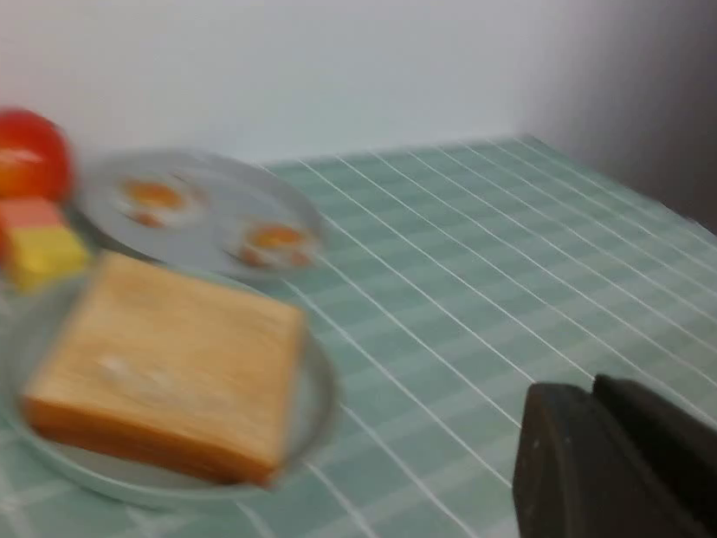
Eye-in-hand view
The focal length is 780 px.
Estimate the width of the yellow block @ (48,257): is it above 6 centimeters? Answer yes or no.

no

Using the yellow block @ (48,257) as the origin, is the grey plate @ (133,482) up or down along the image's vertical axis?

down

